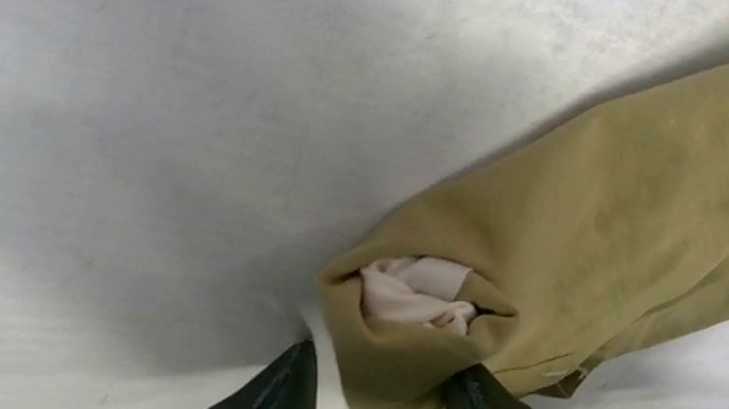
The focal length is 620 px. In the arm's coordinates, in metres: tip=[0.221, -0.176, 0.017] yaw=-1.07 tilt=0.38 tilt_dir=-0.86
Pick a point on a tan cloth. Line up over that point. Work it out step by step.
Tan cloth: pixel (706, 197)
Where the gripper would land: (382, 353)
Offset right in the image ~ 0.075 m
Offset up in the image ~ 0.034 m
Image right, in the arm's axes = (cos(yaw), sin(yaw)) = (cos(-1.07), sin(-1.07)) = (0.480, -0.877)
Image up, in the arm's axes = (-sin(yaw), cos(yaw)) = (0.877, 0.480)
Move = offset right * image right + offset up * image up = 0.075 * (0.480, -0.877) + 0.034 * (0.877, 0.480) = (0.066, -0.049) m
Goal = tip + move = (0.221, -0.176) + (0.066, -0.049) = (0.287, -0.225) m
Length of the move = sqrt(0.066**2 + (-0.049)**2) = 0.082 m
Lined up already (within 0.02 m)? 0.082 >= 0.02, so no
